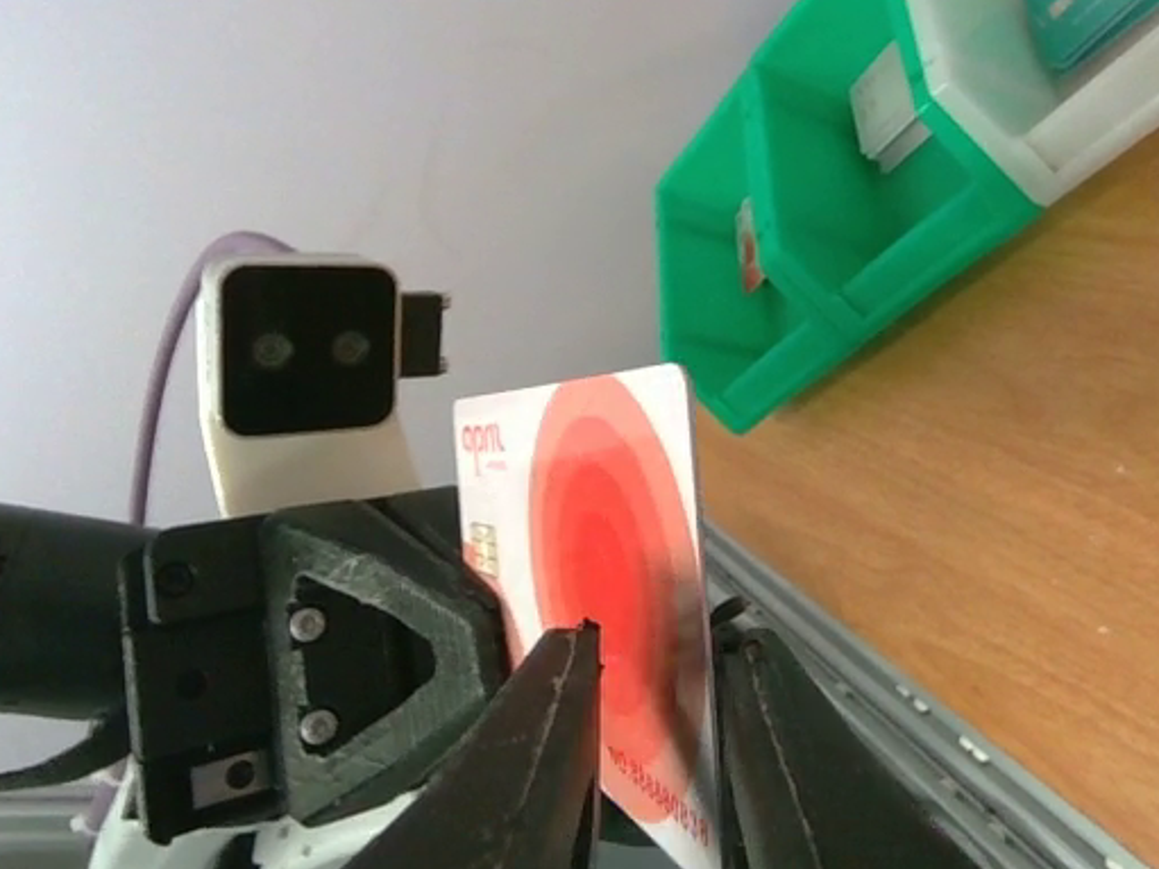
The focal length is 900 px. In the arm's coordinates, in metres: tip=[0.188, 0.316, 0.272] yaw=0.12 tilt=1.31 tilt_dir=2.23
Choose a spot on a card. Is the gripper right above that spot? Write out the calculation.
Card: at (595, 525)
Spot straight below the gripper: (659, 675)
Error right in the picture ~ -0.015 m
Error up in the picture ~ 0.021 m
Picture right, in the arm's axes = (cos(yaw), sin(yaw)) = (cos(0.12), sin(0.12)) = (0.993, 0.120)
Picture up, in the arm's axes = (-sin(yaw), cos(yaw)) = (-0.120, 0.993)
Move = error right * picture right + error up * picture up = -0.015 * (0.993, 0.120) + 0.021 * (-0.120, 0.993) = (-0.017, 0.019) m
Target = tip + move = (0.188, 0.316) + (-0.017, 0.019) = (0.171, 0.335) m
Length of the move = sqrt((-0.017)**2 + 0.019**2) = 0.025 m
Lined up (within 0.02 m)? 0.025 >= 0.02, so no
